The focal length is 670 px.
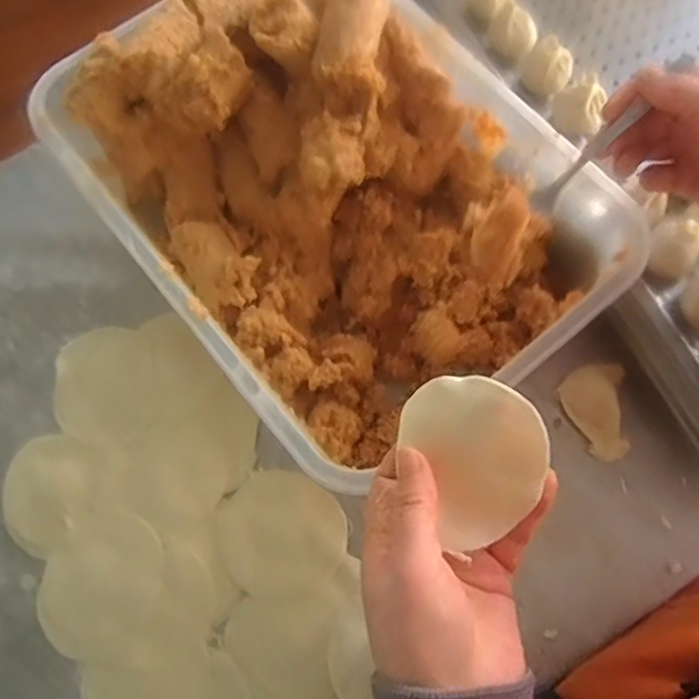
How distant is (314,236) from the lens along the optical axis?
50.6cm

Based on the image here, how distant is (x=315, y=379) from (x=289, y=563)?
0.130 m

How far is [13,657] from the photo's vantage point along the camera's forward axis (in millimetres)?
479

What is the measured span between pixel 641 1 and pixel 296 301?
41.1 cm

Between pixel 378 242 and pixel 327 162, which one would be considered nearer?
pixel 327 162

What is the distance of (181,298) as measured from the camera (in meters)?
0.428

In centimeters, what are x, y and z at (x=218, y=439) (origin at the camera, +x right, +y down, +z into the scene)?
(-10.0, 6.8, 51.9)

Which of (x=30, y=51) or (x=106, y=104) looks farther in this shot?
(x=30, y=51)

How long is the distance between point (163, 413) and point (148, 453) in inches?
1.24

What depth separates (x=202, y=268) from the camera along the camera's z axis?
1.569 feet

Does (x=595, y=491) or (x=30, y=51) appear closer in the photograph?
(x=595, y=491)

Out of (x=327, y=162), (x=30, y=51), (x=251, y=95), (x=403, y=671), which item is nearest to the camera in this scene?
(x=403, y=671)

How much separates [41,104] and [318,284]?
0.765 feet

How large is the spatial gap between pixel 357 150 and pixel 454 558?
289 millimetres

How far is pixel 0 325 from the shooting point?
1.837ft

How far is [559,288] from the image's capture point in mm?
528

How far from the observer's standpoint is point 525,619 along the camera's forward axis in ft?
1.549

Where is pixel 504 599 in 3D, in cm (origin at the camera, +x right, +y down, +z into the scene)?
(7.5, 12.1, 32.4)

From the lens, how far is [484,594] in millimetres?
323

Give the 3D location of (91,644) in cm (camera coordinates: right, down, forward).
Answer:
(-17.7, 20.3, 47.5)

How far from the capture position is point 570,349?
54.8 centimetres

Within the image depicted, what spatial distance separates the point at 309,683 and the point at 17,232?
430 mm

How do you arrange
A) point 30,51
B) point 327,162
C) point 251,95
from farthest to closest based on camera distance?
1. point 30,51
2. point 251,95
3. point 327,162
